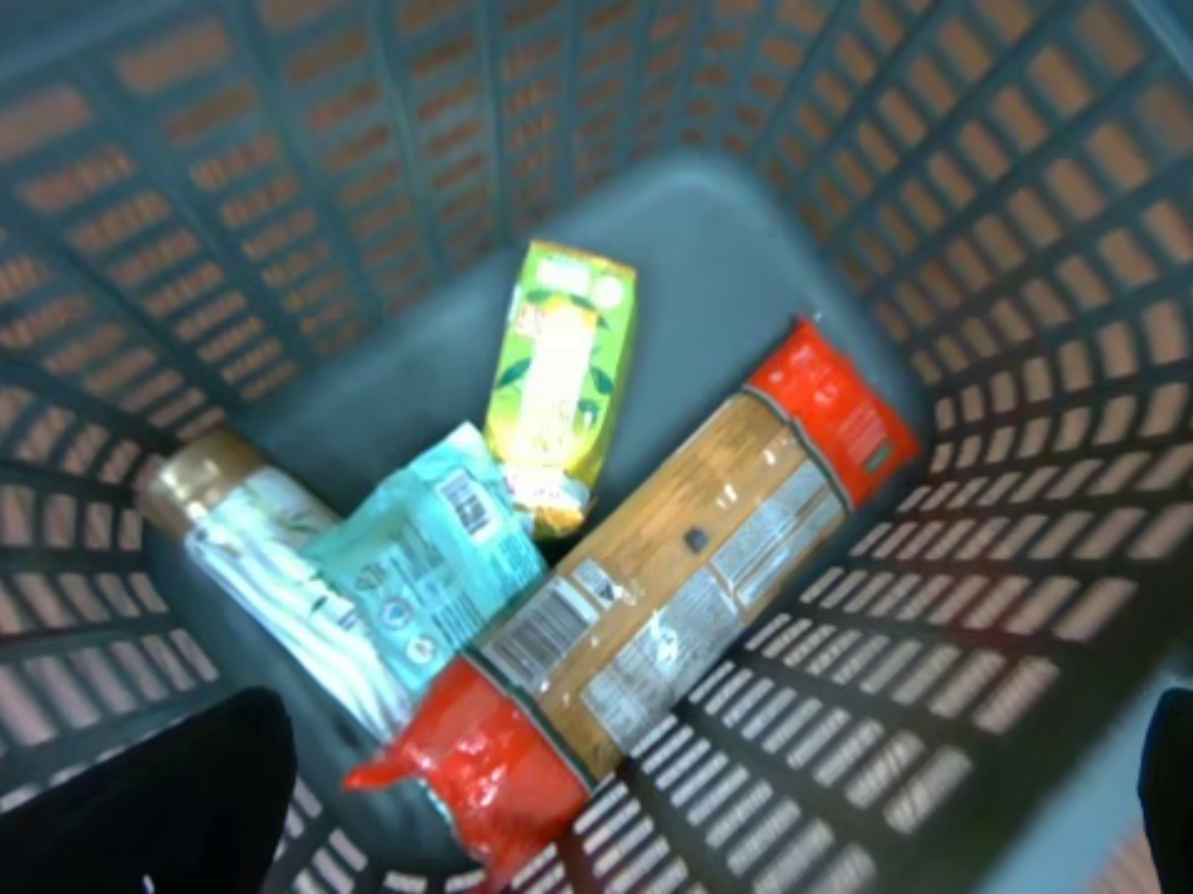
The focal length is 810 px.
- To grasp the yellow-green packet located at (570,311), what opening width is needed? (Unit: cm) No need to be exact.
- ~6cm
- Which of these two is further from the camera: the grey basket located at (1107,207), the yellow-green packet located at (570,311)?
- The yellow-green packet
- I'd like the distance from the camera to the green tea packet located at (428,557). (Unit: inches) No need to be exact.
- ~13in
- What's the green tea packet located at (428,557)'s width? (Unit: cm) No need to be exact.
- ~7cm
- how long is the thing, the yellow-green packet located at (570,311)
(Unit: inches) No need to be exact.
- ~5in
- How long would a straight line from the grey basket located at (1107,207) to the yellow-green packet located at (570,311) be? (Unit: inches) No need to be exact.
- ~9in
